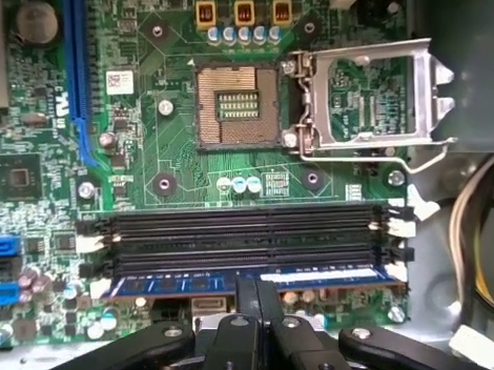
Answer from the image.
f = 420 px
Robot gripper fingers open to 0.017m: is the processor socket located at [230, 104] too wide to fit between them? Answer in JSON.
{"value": true}

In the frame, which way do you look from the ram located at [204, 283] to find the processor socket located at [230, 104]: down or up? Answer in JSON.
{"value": "up"}

